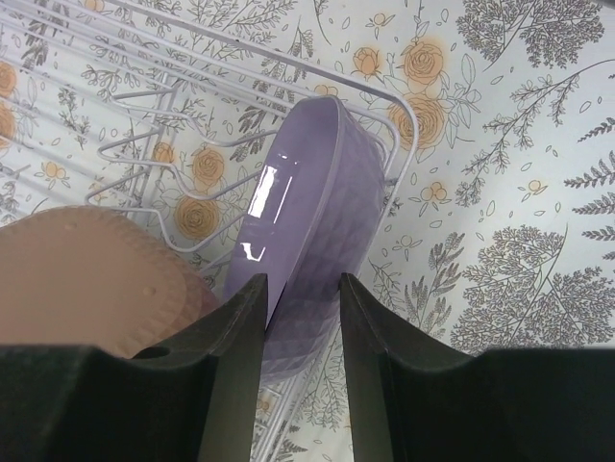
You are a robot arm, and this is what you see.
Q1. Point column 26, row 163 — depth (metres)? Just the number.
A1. 0.327

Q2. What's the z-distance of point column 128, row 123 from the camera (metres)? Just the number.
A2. 0.306

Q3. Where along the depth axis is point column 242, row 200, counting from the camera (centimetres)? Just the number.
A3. 29.6

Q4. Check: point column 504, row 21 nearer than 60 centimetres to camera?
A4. Yes

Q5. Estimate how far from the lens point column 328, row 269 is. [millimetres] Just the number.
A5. 146

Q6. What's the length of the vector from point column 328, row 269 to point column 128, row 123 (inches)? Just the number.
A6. 9.7

